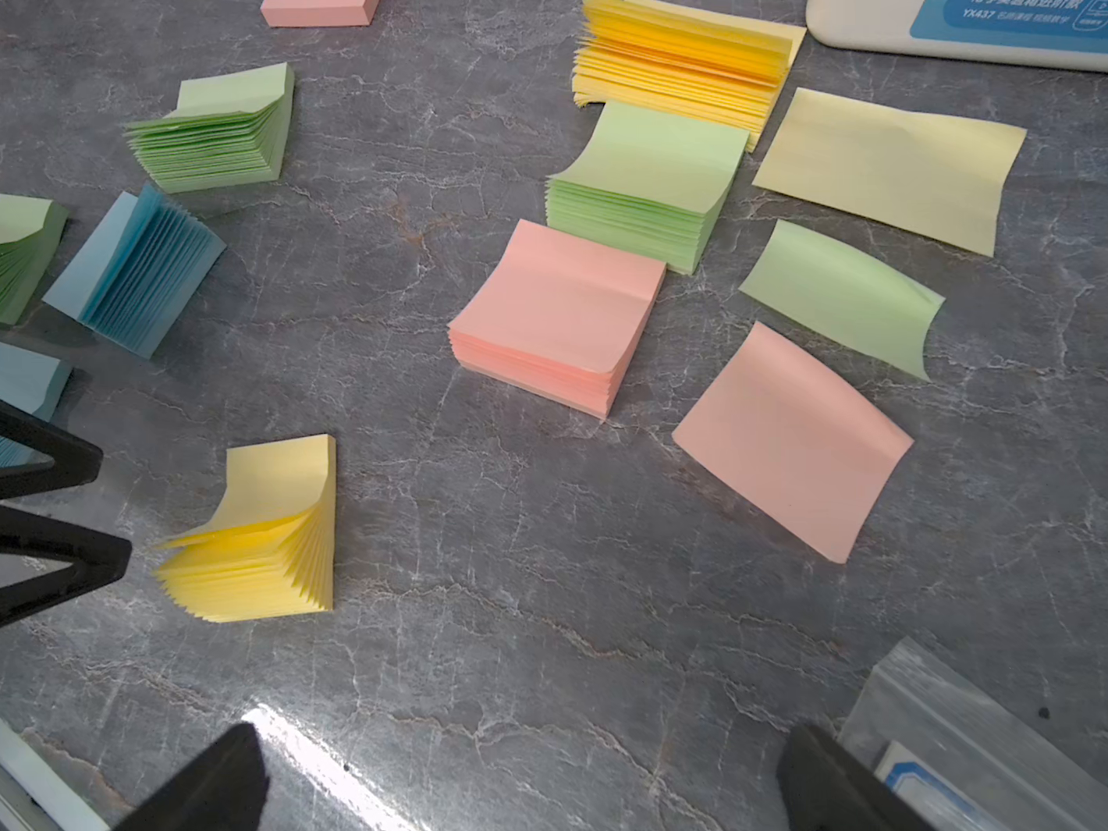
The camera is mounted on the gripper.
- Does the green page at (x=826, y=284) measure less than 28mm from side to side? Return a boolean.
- False
